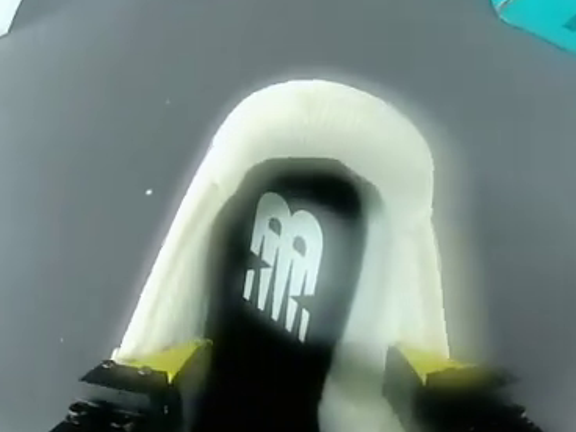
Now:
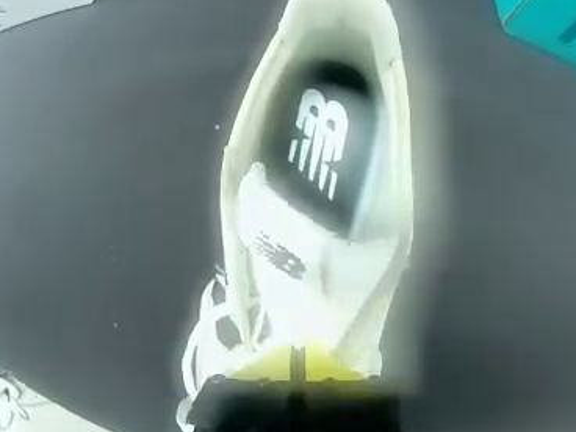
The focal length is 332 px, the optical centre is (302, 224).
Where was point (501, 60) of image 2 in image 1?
[499, 55]
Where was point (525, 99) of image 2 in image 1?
[529, 102]
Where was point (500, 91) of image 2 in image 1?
[501, 95]
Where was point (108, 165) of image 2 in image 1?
[45, 233]
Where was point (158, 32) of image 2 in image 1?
[81, 61]
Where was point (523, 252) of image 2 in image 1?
[533, 285]
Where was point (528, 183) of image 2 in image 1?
[537, 205]
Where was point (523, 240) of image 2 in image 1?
[533, 272]
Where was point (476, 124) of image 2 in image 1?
[477, 141]
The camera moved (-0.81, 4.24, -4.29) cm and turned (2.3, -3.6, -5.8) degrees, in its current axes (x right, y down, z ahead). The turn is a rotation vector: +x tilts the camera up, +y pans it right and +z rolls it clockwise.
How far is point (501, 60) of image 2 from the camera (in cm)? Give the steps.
Match in image 1: (499, 55)
Lens distortion: too large to triangulate
Depth ≈ 21.5 cm
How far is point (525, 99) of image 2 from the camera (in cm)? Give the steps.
Match in image 1: (529, 102)
Lens distortion: too large to triangulate
Depth ≈ 21.3 cm
